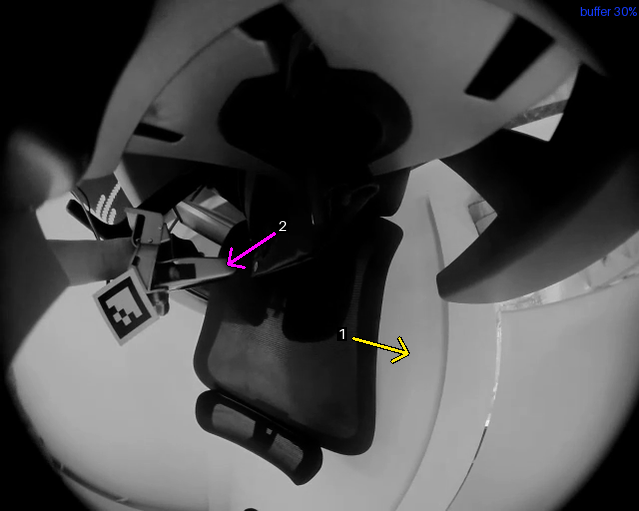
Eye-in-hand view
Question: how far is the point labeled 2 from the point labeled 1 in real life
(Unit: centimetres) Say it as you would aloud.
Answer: Thirty-seven centimetres

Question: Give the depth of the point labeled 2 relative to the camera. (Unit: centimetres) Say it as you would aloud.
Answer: Twenty-one centimetres

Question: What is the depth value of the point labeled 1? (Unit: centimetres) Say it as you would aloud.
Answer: Twenty-five centimetres

